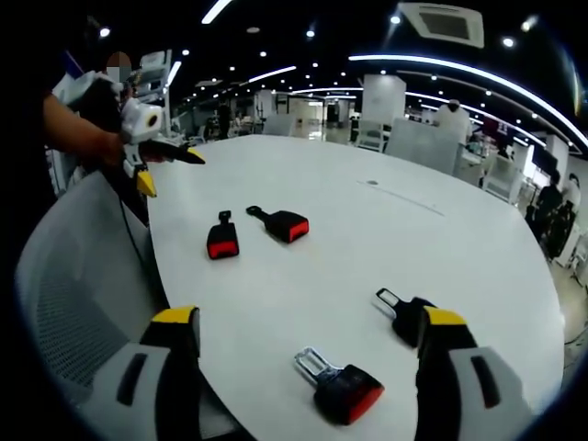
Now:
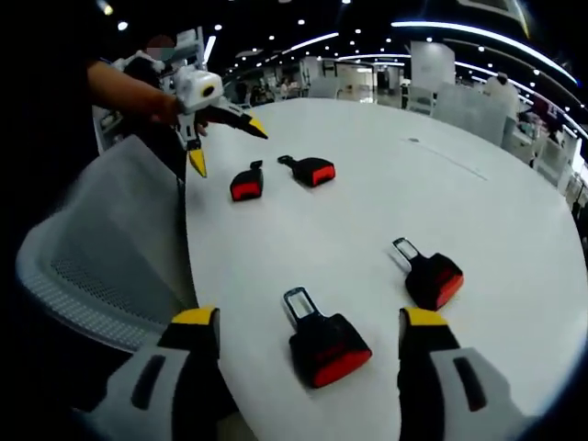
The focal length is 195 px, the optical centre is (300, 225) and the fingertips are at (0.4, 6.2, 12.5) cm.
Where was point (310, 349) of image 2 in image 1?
[338, 397]
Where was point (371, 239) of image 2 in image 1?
[355, 292]
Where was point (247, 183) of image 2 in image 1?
[224, 241]
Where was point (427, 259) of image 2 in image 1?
[408, 303]
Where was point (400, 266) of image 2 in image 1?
[386, 314]
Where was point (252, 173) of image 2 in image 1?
[225, 229]
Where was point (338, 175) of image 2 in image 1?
[310, 229]
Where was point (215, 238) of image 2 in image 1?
[202, 301]
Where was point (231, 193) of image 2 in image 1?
[208, 251]
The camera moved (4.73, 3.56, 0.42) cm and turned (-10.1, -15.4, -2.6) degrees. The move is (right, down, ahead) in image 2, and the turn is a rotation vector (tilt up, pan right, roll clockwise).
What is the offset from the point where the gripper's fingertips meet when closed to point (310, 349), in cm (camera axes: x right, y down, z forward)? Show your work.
Match in image 1: (338, 397)
Lens distortion: too large to triangulate
Estimated depth ≈ 10.9 cm
Right of the camera ≈ 0.7 cm
Down from the camera ≈ 8.1 cm
Offset = (right, down, depth) - fingertips = (0.7, 8.1, 10.9) - (0.4, 6.2, 12.5) = (0.3, 1.9, -1.6) cm
Between the fingers? no
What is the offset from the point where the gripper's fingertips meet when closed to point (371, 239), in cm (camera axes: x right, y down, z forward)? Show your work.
Match in image 1: (355, 292)
Lens distortion: small
With the camera's turn undone = (355, 292) rotated by (10.1, 15.4, 2.6) degrees = (411, 265)
Shift in x = 411 - 371 = 40 px
Pixels from centre = 411 - 300 = 111 px
Depth = (focal length · move right - pixels from centre · move ahead) / shift = (195 · 4.73 - 111 · 0.42) / 40 = (922.35 - 46.62) / 40 = 875.73 / 40 = 21.9 cm
Right of the camera ≈ 8.4 cm
Down from the camera ≈ 1.6 cm
Offset = (right, down, depth) - fingertips = (8.4, 1.6, 21.9) - (0.4, 6.2, 12.5) = (8.0, -4.6, 9.4) cm
Between the fingers? no
